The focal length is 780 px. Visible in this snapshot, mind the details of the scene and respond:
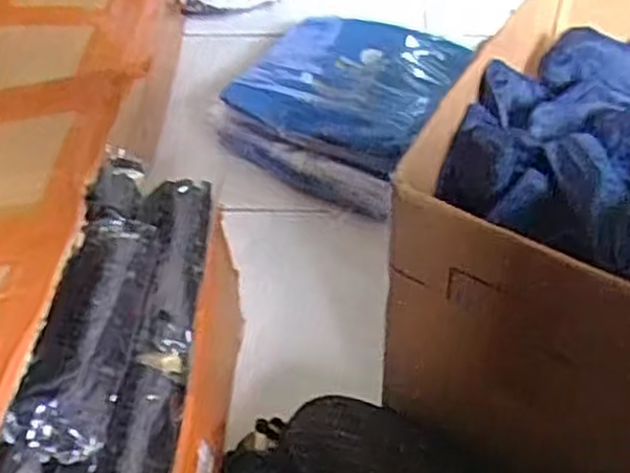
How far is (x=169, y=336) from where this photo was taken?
0.582 metres

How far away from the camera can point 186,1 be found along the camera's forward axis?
1119 mm

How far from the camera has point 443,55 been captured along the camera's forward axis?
101.3 centimetres

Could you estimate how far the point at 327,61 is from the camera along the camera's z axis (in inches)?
39.56

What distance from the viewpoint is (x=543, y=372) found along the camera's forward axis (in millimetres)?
537

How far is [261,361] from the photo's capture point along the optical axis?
2.762 ft

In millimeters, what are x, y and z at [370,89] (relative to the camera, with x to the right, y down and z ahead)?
(70, -183, 961)

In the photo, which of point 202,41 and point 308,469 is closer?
point 308,469

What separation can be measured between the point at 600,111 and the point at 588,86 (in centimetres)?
3.0

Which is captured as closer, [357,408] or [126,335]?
[126,335]

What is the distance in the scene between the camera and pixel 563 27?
685 mm

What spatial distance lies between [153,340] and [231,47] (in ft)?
2.462

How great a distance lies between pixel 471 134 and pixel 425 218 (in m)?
0.107

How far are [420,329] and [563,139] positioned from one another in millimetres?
178

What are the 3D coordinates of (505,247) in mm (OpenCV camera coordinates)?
(117, 7, 478)

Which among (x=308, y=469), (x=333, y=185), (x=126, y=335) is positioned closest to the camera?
(x=126, y=335)

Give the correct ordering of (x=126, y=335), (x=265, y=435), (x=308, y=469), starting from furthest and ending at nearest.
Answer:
(x=265, y=435), (x=308, y=469), (x=126, y=335)

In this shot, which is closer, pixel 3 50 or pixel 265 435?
pixel 265 435

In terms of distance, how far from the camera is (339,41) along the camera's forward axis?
1041 mm

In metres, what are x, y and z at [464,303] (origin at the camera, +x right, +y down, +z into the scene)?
(0.101, 0.045, 0.526)

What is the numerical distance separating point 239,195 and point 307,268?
0.149 m

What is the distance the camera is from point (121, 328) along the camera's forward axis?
1.813ft

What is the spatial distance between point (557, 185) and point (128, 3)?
0.751 m
